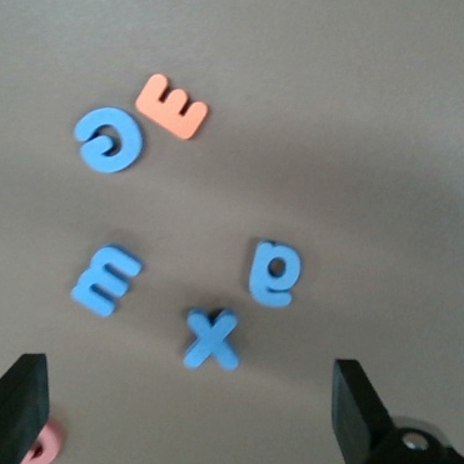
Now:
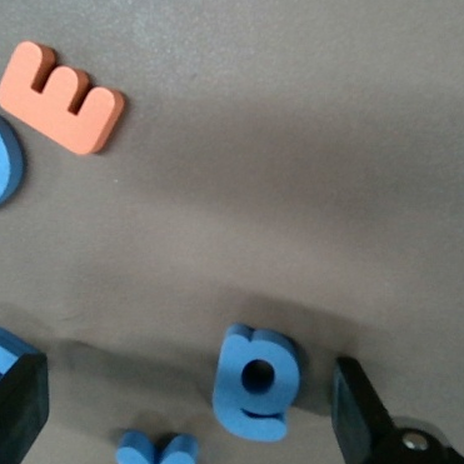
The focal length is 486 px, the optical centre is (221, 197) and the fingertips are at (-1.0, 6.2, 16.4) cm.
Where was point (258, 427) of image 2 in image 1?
[275, 297]
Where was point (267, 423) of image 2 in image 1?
[280, 295]
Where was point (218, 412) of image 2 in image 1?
[252, 289]
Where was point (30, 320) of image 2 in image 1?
[137, 238]
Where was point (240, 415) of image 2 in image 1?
[265, 291]
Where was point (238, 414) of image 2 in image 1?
[264, 290]
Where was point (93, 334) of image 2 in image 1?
[176, 246]
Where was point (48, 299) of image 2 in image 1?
[149, 226]
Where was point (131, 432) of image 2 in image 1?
[196, 306]
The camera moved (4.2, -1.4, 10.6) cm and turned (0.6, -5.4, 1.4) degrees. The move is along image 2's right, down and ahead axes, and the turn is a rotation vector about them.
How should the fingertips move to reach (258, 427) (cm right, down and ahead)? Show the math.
Match in image 1: (275, 297)
Lens distortion: small
Corrected for the turn = (275, 297) rotated by (-0.6, 5.4, -1.4) degrees = (325, 302)
Parallax in y = 302 - 427 = -125 px
Pixels from centre = 302 - 197 = 105 px
Depth = (focal length * move down - pixels from centre * move ahead) / parallax = (486 * (-1.4) - 105 * 10.6) / (-125) = (-680.4 - 1113) / (-125) = -1793.4 / (-125) = 14.3 cm
Right of the camera = (x - centre x) * depth / focal length = (258 - 221) * 14.3 / 486 = 1.1 cm
Down from the camera = (y - centre y) * depth / focal length = (427 - 197) * 14.3 / 486 = 6.8 cm
From the fingertips = (right, down, depth) - fingertips = (1.1, 6.8, 14.3) - (-1.0, 6.2, 16.4) = (2.1, 0.6, -2.1) cm
Is that point where the fingertips would close? maybe
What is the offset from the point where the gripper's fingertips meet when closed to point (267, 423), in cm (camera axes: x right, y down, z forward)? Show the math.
Match in image 1: (280, 295)
Lens distortion: small
Corrected for the turn = (280, 295) rotated by (-0.6, 5.4, -1.4) degrees = (330, 300)
Parallax in y = 300 - 423 = -123 px
Pixels from centre = 300 - 197 = 103 px
Depth = (focal length * move down - pixels from centre * move ahead) / parallax = (486 * (-1.4) - 103 * 10.6) / (-123) = (-680.4 - 1091.8) / (-123) = -1772.2 / (-123) = 14.4 cm
Right of the camera = (x - centre x) * depth / focal length = (267 - 221) * 14.4 / 486 = 1.4 cm
Down from the camera = (y - centre y) * depth / focal length = (423 - 197) * 14.4 / 486 = 6.7 cm
From the fingertips = (right, down, depth) - fingertips = (1.4, 6.7, 14.4) - (-1.0, 6.2, 16.4) = (2.4, 0.5, -2.0) cm
Is that point where the fingertips would close? maybe
